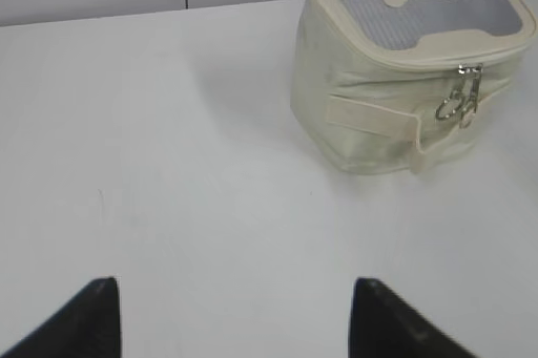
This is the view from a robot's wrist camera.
Q1. Find any pulls and give the pixel. Not visible? Then just say 'absent'.
A1. (460,104)

Q2. What's the left-right separation from the fingertips to the can at (411,122)? Round it. Tell me briefly. Not visible? Then just say 'absent'.
A2. absent

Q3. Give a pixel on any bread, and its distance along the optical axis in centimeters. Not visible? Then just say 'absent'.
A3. absent

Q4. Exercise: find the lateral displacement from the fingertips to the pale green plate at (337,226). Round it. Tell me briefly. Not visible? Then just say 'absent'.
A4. absent

